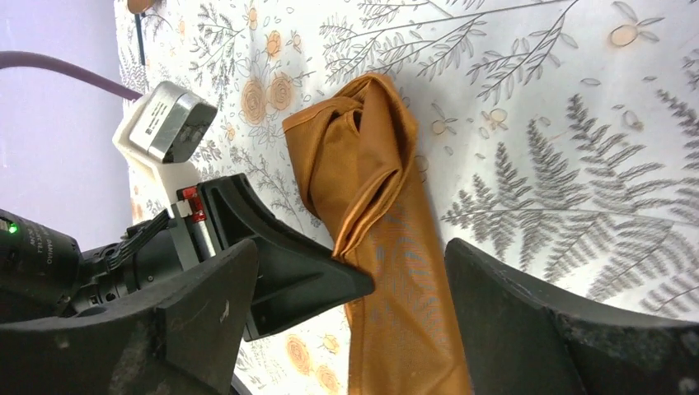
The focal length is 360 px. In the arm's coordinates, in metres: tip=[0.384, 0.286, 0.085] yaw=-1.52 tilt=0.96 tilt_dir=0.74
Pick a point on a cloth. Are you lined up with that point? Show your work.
Cloth: at (350, 135)
Where the gripper would land if it went straight down: (445, 213)
Gap right in the image ~ -0.056 m
Gap up in the image ~ 0.045 m
Image right, in the arm's axes = (cos(yaw), sin(yaw)) = (cos(-1.52), sin(-1.52)) = (0.051, -0.999)
Image up, in the arm's axes = (-sin(yaw), cos(yaw)) = (0.999, 0.051)
Move = gap right * image right + gap up * image up = -0.056 * (0.051, -0.999) + 0.045 * (0.999, 0.051) = (0.042, 0.058) m
Goal = tip + move = (0.384, 0.286) + (0.042, 0.058) = (0.426, 0.344) m
Distance to move = sqrt(0.042**2 + 0.058**2) = 0.072 m
Lined up (within 0.02 m)? 0.072 >= 0.02, so no
